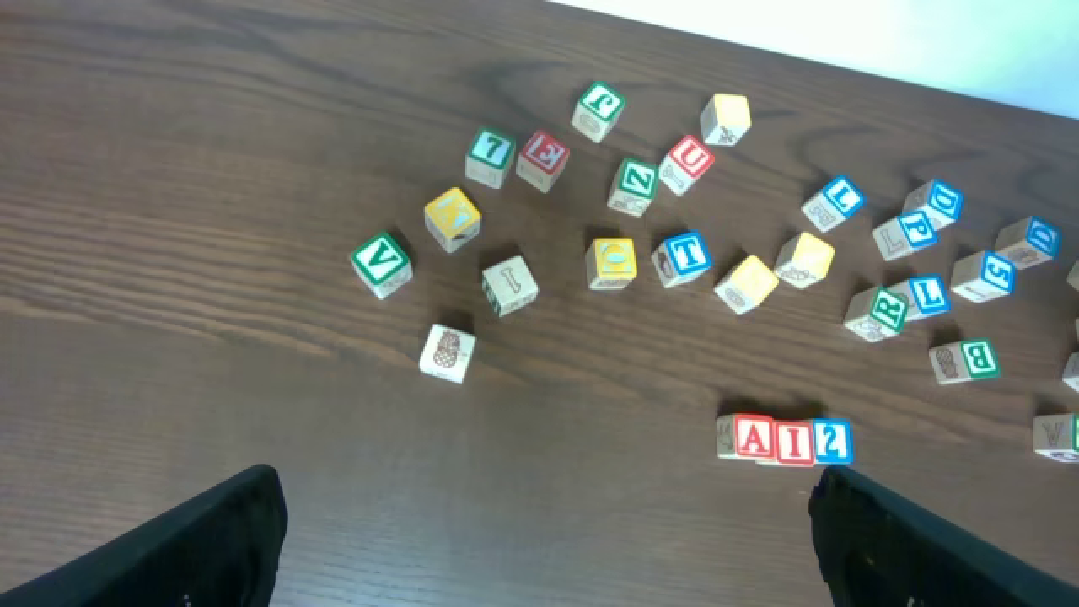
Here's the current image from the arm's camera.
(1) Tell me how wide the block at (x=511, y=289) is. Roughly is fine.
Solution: Around 33 mm, I'd say.
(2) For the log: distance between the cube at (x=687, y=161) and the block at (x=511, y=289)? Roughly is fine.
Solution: Looks like 179 mm.
